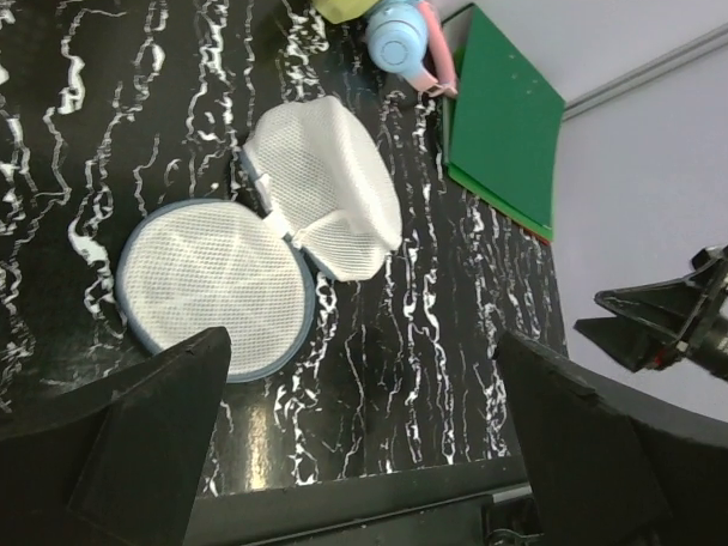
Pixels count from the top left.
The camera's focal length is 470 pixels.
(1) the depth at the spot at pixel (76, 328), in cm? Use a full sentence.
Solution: The range from the camera to the spot at pixel (76, 328) is 31.9 centimeters.
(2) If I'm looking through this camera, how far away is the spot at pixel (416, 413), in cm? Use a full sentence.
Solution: In camera coordinates, the spot at pixel (416, 413) has a depth of 53.0 centimeters.
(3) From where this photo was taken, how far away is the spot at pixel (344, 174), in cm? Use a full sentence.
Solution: In camera coordinates, the spot at pixel (344, 174) has a depth of 42.8 centimeters.
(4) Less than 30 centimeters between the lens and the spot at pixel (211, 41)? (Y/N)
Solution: N
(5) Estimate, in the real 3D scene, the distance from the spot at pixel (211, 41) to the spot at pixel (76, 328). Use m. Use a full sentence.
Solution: The estimated distance from the spot at pixel (76, 328) to the spot at pixel (211, 41) is 0.302 meters.
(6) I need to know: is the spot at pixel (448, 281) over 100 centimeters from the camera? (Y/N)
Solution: N
